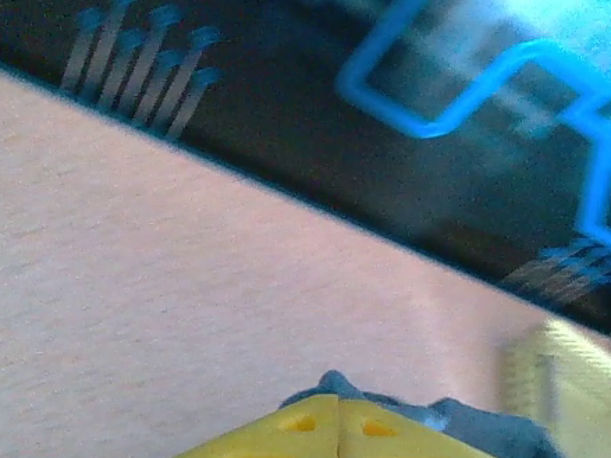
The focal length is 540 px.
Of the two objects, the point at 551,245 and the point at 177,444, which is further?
the point at 551,245

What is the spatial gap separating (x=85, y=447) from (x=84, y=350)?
0.071 meters

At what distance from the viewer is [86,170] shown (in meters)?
0.504

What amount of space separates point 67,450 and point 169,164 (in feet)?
0.935

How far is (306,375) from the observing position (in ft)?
1.664

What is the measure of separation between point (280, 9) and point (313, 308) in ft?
0.942

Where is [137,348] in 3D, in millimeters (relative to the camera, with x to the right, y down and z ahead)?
(-134, 96, 438)

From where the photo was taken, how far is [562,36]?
0.477 meters

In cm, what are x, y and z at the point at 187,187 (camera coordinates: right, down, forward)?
(-11.9, -4.2, 55.5)

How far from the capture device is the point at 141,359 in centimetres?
43.5

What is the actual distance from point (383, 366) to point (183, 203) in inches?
10.40

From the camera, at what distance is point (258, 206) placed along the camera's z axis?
592mm

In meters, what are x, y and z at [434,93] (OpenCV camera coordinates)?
(0.129, -0.134, 0.532)

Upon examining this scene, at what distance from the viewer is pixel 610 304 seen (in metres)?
0.803

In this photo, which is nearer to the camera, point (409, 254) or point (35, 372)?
point (35, 372)

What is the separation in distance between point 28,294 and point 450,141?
1.389 feet

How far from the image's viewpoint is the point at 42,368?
0.394 metres

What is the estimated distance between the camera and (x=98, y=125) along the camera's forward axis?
0.538 m

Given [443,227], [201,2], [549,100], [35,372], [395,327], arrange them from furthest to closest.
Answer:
[443,227] → [395,327] → [549,100] → [201,2] → [35,372]

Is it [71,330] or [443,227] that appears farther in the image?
[443,227]

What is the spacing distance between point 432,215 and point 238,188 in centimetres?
24.3

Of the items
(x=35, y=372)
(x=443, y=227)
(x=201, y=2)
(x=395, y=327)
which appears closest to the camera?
(x=35, y=372)

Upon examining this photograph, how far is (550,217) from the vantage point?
662 millimetres
